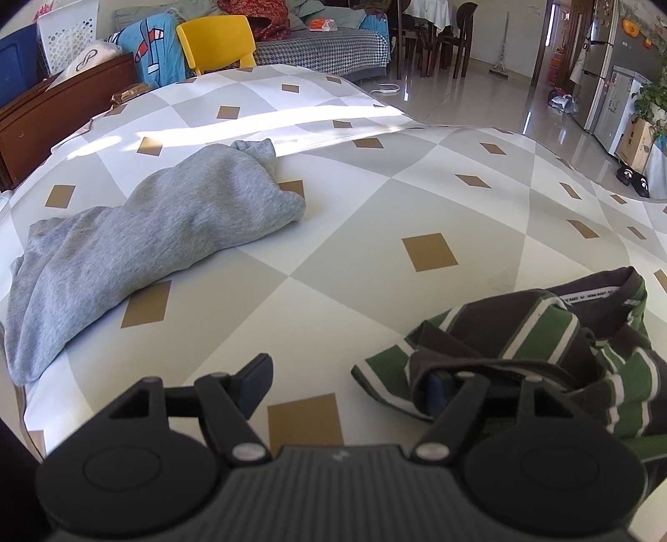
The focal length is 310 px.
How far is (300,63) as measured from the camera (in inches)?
40.80

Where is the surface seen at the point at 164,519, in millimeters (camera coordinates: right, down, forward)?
(-31, 41, 36)

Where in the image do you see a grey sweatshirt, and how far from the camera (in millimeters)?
(138,241), 203 millimeters

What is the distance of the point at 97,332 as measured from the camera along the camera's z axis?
0.202 meters

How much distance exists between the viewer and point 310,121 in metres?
0.611

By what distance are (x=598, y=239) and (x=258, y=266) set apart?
1.378 ft

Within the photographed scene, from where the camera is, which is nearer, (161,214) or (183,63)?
(161,214)

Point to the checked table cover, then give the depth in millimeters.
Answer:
(374,200), 324 millimeters

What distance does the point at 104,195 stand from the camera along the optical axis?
1.159ft

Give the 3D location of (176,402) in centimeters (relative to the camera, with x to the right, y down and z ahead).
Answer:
(-5.1, 3.6, 8.3)

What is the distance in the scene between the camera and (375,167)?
1.230ft

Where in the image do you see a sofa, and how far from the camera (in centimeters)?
(325, 49), 114.2 centimeters

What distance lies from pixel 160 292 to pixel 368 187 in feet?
0.798

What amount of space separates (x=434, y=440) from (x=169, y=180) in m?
0.331

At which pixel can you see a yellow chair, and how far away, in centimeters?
(216, 42), 62.3 centimeters

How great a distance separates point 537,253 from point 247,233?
0.288 meters

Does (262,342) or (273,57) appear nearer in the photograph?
(262,342)

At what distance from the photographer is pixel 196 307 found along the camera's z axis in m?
0.225

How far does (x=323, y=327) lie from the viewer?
0.219 metres

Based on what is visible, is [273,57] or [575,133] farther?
[575,133]

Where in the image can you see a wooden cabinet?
(53,112)

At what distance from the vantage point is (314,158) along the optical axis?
385mm
